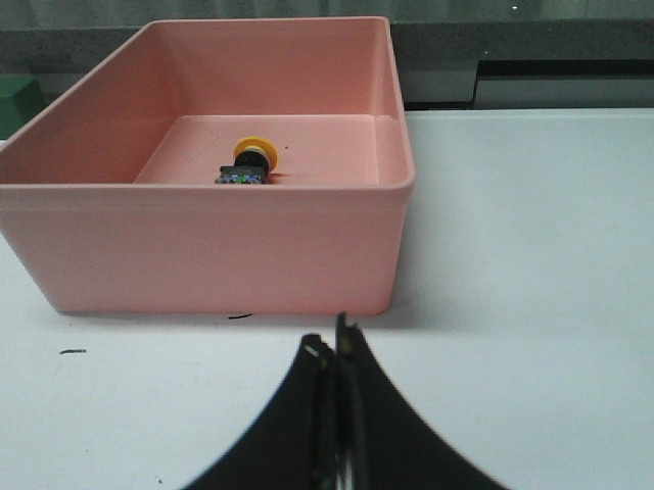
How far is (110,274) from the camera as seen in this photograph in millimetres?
298

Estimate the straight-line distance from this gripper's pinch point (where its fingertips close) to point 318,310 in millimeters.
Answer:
197

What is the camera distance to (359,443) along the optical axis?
0.235 feet

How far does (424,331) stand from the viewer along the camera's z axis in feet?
1.006

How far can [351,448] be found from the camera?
7.7 centimetres

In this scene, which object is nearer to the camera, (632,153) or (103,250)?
(103,250)

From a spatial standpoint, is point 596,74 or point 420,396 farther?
point 596,74

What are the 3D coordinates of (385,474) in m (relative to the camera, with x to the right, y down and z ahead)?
(0.008, 0.030, 0.063)

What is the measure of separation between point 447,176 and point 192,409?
0.968ft

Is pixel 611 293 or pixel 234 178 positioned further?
pixel 234 178

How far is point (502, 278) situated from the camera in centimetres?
34.3

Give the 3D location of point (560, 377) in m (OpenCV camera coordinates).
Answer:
(0.129, 0.079, 0.277)

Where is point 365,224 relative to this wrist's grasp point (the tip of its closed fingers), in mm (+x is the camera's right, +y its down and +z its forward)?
(19, -37, 147)

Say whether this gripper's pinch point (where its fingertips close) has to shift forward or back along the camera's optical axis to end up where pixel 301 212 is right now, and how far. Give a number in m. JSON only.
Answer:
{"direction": "forward", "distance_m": 0.143}

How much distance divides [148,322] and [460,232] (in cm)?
23.2

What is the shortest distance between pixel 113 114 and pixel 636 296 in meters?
0.409

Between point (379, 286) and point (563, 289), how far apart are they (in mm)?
130

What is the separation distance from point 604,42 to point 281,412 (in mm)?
554

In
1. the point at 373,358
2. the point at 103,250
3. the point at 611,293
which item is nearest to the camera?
the point at 373,358

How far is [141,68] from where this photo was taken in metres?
0.473

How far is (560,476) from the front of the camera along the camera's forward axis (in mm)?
233

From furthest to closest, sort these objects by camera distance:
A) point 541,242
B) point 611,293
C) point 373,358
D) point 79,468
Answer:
point 541,242 > point 611,293 > point 79,468 > point 373,358

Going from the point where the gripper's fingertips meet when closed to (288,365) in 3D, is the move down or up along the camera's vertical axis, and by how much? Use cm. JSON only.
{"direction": "down", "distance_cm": 4.5}

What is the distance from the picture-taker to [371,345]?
29.8cm

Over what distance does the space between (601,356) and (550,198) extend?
0.549 feet

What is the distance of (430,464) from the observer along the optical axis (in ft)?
0.214

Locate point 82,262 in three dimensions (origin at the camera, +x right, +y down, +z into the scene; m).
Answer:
(-0.140, 0.017, 0.294)
